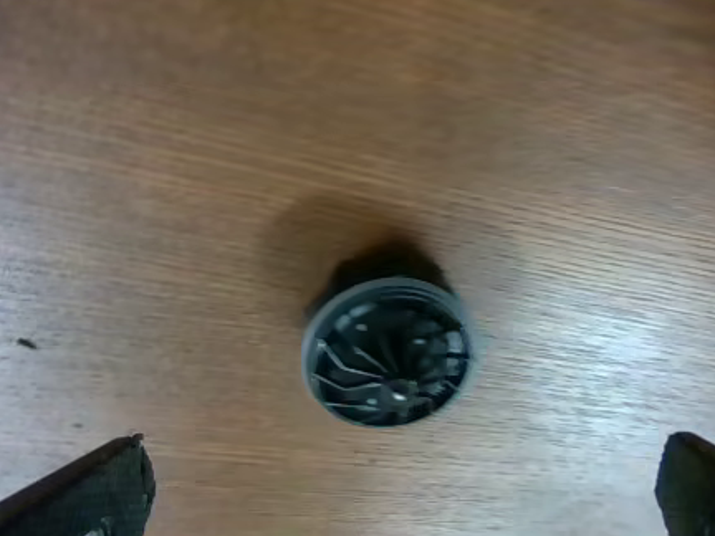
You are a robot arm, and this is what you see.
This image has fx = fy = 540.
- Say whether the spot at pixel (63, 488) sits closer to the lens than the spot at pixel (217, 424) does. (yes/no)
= yes
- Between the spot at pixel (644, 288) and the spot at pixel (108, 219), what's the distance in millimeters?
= 170
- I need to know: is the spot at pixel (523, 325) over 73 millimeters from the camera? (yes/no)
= yes
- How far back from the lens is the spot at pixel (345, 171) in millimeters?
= 154
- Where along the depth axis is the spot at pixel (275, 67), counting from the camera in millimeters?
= 142
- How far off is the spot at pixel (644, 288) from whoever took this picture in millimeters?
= 174
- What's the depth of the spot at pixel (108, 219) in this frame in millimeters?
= 159
